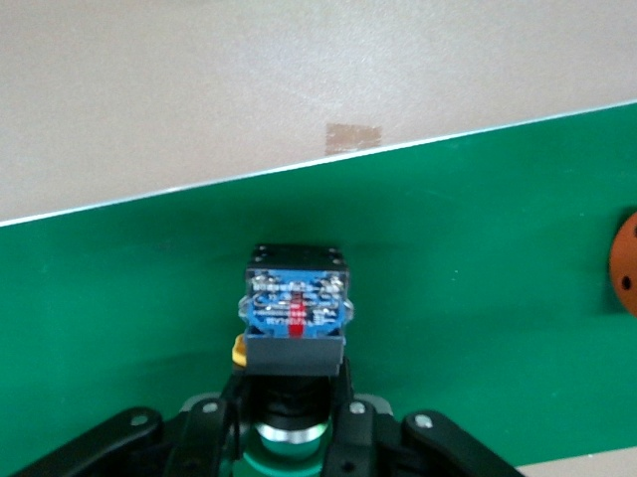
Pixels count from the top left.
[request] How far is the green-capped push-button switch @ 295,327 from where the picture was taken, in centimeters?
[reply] 12.6
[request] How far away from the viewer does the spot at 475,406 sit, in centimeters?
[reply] 16.5
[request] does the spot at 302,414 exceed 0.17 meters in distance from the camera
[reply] No.
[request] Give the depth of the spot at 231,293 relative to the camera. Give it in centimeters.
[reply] 15.0
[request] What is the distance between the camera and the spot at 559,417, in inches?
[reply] 6.6
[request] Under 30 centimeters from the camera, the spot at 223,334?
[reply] Yes.
